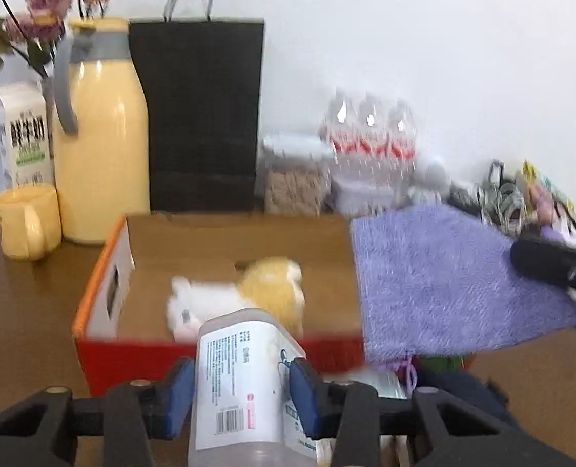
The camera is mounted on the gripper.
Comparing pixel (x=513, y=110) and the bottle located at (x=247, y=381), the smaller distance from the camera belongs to the bottle located at (x=247, y=381).
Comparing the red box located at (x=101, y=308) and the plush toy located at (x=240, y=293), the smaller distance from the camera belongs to the red box.
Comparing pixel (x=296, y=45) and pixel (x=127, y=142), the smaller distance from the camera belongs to pixel (x=127, y=142).
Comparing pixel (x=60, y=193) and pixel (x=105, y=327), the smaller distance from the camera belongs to pixel (x=105, y=327).
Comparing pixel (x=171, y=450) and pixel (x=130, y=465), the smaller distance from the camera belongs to pixel (x=130, y=465).
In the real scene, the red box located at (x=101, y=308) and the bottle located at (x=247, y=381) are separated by 7.5 inches, point to point.
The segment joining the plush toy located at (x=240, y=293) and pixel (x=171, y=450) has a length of 5.6 inches.
